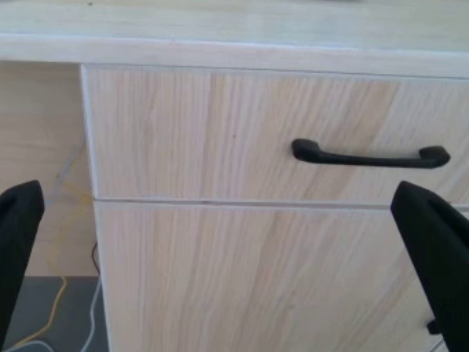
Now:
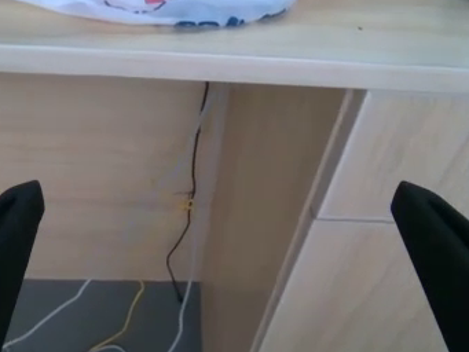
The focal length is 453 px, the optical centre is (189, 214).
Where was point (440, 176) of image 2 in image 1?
[201, 154]
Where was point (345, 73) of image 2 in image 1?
[47, 46]
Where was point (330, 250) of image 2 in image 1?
[132, 231]
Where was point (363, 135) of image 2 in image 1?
[99, 110]
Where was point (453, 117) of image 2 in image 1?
[181, 91]
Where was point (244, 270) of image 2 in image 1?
hidden
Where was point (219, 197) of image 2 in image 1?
hidden
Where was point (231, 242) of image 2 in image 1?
hidden
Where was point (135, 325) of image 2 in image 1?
[58, 321]
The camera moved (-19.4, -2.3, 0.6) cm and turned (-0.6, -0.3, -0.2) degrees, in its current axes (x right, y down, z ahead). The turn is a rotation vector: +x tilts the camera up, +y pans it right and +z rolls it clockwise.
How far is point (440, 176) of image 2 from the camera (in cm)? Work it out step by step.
Match in image 1: (201, 154)
Lens distortion: small
With the camera's turn undone = (201, 154) rotated by (0.6, 0.3, 0.2) degrees = (204, 149)
Disparity in x = 204 - 440 = -236 px
Pixels from centre = 204 - 189 = 15 px
Depth = (focal length × move right - pixels from centre × move ahead) / disparity = (453 × (-19.4) - 15 × 0.6) / (-236) = (-8788.2 - 9) / (-236) = -8797.2 / (-236) = 37.3 cm
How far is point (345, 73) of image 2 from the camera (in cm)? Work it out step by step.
Match in image 1: (47, 46)
Lens distortion: small
With the camera's turn undone = (47, 46) rotated by (0.6, 0.3, 0.2) degrees = (50, 40)
Disparity in x = 50 - 345 = -295 px
Pixels from centre = 50 - 189 = -139 px
Depth = (focal length × move right - pixels from centre × move ahead) / disparity = (453 × (-19.4) - (-139) × 0.6) / (-295) = (-8788.2 - (-83.4)) / (-295) = -8704.8 / (-295) = 29.5 cm
